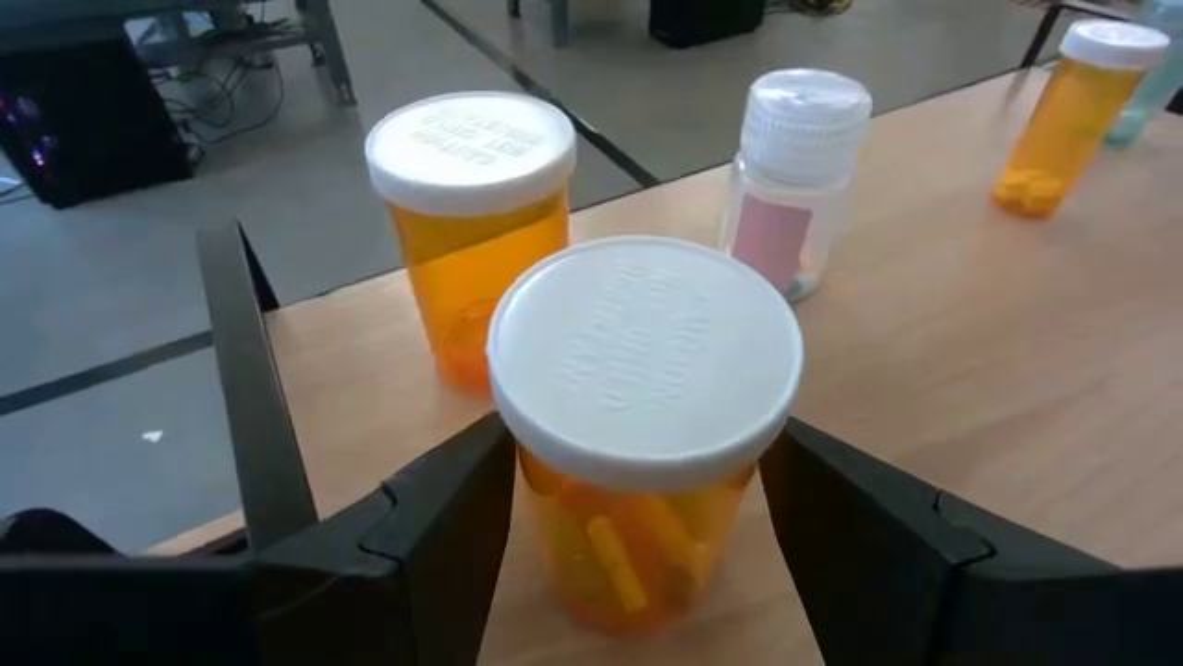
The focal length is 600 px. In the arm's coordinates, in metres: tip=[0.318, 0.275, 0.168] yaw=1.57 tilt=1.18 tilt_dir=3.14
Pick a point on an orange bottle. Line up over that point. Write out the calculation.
Orange bottle: at (638, 435)
Spot straight below the gripper: (651, 442)
Error right in the image ≈ -0.004 m
Error up in the image ≈ -0.019 m
Image right, in the arm's axes = (cos(yaw), sin(yaw)) = (cos(1.57), sin(1.57)) = (0.001, 1.000)
Image up, in the arm's axes = (-sin(yaw), cos(yaw)) = (-1.000, 0.001)
Move = error right × image right + error up × image up = -0.004 × (0.001, 1.000) + (-0.019) × (-1.000, 0.001) = (0.019, -0.004) m
Target = tip + move = (0.318, 0.275) + (0.019, -0.004) = (0.337, 0.271) m
Length of the move = √(0.019² + (-0.004)²) = 0.019 m
Lined up before moving (within 0.02 m)? 0.019 < 0.02, so yes
